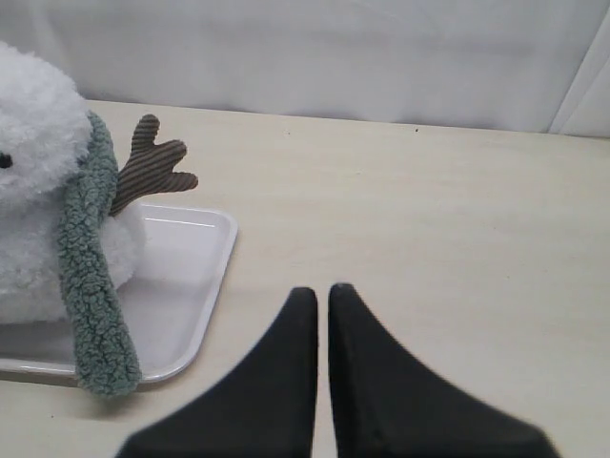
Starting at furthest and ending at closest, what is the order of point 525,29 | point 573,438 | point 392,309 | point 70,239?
point 525,29, point 392,309, point 573,438, point 70,239

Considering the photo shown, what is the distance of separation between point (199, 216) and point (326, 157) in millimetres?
200

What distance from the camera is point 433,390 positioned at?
69 millimetres

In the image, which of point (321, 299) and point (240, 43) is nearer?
point (321, 299)

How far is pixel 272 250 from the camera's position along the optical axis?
0.44 m

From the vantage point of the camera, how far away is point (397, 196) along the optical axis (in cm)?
53.3

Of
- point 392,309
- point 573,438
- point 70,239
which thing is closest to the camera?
point 70,239

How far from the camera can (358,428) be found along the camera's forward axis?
0.225ft

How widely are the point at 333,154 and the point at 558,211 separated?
10.56 inches

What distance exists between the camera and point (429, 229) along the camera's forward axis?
0.48m

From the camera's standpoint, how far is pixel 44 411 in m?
0.29

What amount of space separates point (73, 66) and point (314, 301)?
2.251ft

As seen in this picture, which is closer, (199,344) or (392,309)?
(199,344)

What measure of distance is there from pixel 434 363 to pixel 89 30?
23.47 inches

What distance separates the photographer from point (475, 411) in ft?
0.20

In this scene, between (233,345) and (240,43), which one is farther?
(240,43)

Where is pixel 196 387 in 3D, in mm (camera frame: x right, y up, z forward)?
(-71, -118, 313)

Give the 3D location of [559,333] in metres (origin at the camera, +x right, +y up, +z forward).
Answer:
(0.205, -0.099, 0.379)

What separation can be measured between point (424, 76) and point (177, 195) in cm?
37.8

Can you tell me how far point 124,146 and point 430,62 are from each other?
1.366 ft

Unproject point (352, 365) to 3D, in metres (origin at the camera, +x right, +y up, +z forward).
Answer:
(0.008, -0.026, 0.079)

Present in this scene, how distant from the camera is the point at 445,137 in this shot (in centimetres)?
67.2

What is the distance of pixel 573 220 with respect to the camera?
516 mm
